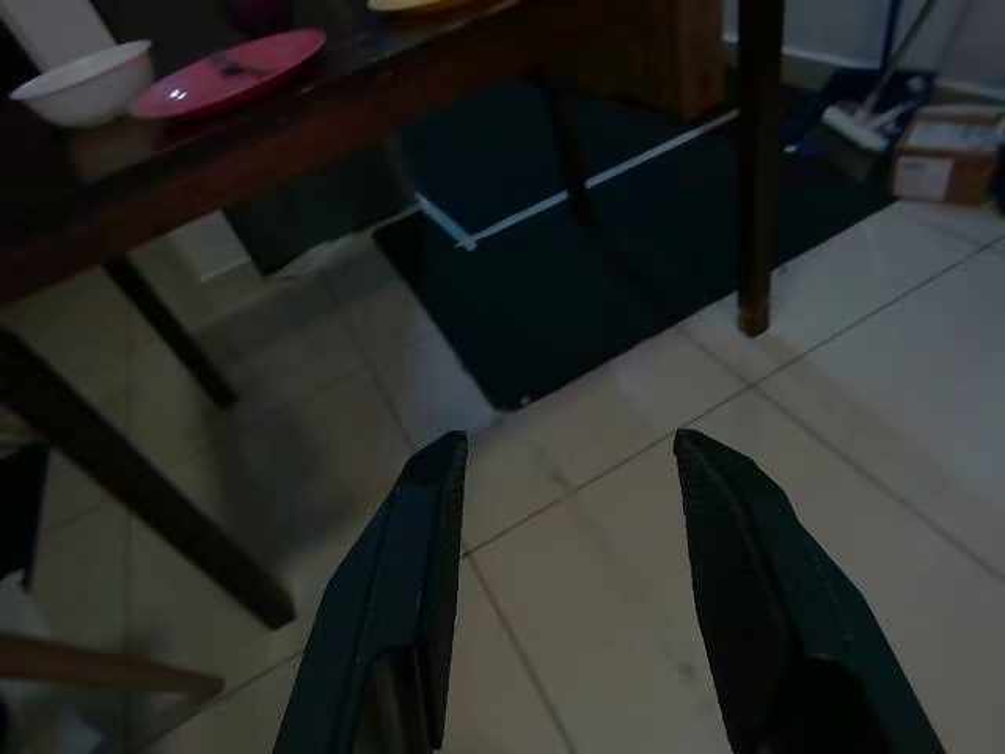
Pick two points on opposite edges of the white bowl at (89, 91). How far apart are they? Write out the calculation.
Physical size ≈ 12.9 cm
Endpoints: (34, 111), (151, 69)
Size in the image = sqrt((151 - 34)^2 + (111 - 69)^2) = 124 px
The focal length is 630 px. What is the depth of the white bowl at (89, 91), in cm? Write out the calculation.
Distance = focal length * physical size / size in the image = 630 * 12.9 / 124 = 65.5 cm
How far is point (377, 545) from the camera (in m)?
0.077
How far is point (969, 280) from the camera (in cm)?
103.6
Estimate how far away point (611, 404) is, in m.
1.065
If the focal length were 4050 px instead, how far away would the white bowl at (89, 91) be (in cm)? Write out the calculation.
Distance = focal length * physical size / size in the image = 4050 * 12.9 / 124 = 421.3 cm
